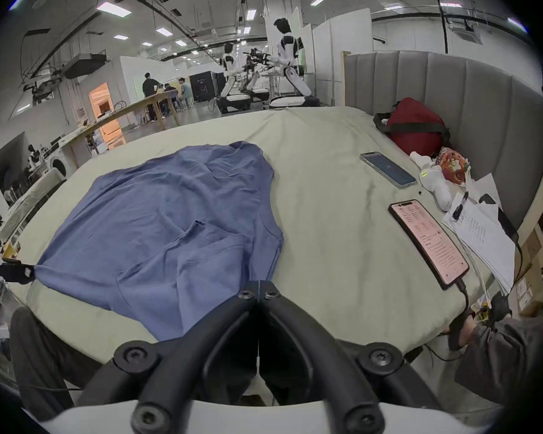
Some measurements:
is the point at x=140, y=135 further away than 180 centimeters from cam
Yes.
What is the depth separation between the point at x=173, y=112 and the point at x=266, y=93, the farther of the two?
202 centimeters.
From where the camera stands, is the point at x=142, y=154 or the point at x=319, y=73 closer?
The point at x=142, y=154.
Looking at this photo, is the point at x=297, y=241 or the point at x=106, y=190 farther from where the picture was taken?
The point at x=106, y=190.
